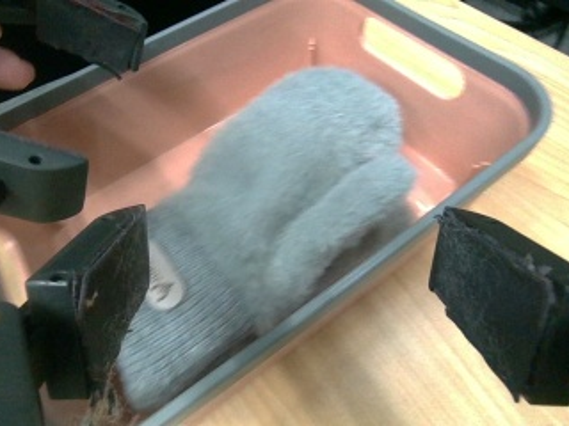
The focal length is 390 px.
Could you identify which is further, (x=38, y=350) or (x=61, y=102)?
(x=61, y=102)

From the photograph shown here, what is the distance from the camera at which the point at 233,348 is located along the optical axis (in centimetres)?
17.1

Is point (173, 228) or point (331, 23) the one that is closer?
point (173, 228)

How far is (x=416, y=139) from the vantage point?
11.02 inches

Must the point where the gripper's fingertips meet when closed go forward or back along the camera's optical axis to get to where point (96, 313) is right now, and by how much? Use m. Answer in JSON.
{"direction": "back", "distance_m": 0.046}

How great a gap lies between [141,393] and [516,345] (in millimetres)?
134

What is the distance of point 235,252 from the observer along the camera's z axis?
177 mm

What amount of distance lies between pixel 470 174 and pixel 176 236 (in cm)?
18.4

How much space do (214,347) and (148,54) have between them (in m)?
0.18

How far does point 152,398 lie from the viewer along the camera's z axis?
0.15m

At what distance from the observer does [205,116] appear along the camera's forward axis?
0.981 ft

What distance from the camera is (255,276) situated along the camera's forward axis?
17.6 centimetres

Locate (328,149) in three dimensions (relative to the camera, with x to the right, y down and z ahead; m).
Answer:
(0.023, -0.034, 0.209)

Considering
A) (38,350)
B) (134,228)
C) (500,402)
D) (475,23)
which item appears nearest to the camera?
(38,350)

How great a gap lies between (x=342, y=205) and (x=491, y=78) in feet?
0.36

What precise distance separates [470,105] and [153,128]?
0.21m

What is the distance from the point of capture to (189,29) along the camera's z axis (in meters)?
0.25

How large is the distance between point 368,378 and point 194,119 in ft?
0.70

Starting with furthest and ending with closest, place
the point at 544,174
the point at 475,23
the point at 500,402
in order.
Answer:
the point at 475,23 > the point at 544,174 > the point at 500,402

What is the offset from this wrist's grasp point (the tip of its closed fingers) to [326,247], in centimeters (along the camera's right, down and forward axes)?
(2.0, 1.0, 7.2)

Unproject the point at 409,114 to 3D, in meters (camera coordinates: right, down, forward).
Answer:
(0.085, -0.068, 0.273)

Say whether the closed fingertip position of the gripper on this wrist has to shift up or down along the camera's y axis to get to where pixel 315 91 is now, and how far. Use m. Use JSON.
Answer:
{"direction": "up", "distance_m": 0.078}

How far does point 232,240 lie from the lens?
180 mm

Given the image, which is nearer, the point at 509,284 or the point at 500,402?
the point at 509,284

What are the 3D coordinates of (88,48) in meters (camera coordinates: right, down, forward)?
(-0.080, -0.067, 0.150)

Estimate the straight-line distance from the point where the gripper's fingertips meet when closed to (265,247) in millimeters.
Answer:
70

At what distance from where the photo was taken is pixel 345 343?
0.22 m
